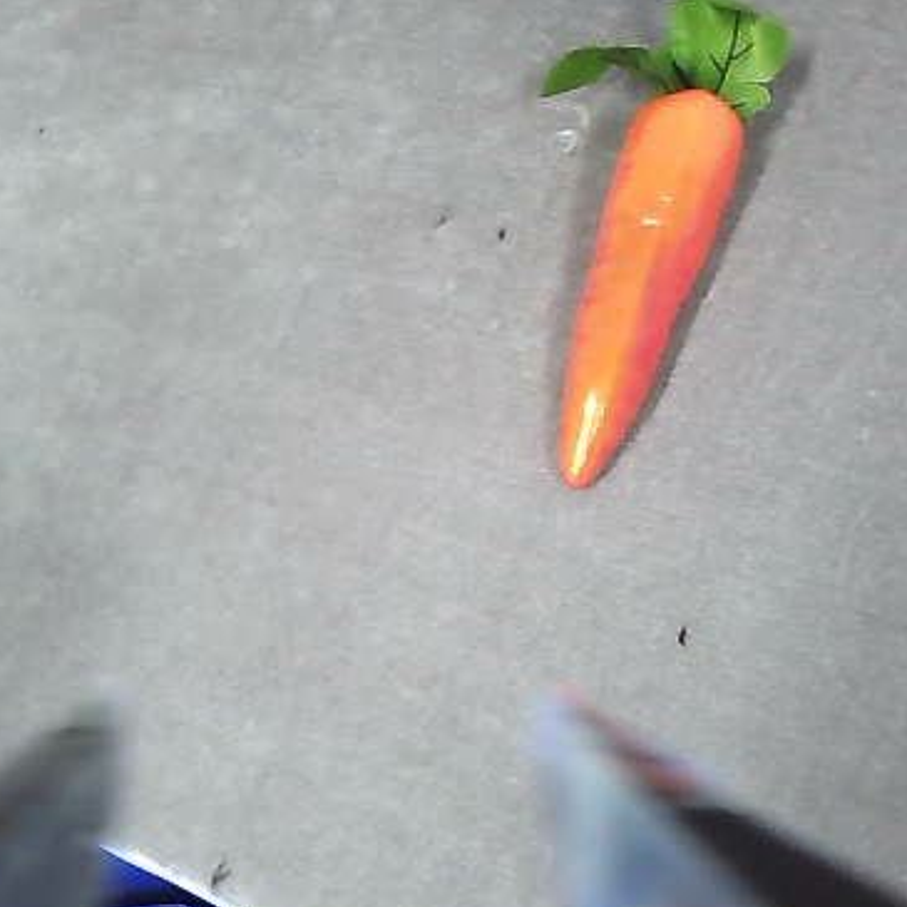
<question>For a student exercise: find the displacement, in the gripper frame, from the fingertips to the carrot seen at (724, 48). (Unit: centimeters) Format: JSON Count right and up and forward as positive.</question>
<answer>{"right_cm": 13.5, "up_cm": 7.8, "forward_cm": 30.5}</answer>
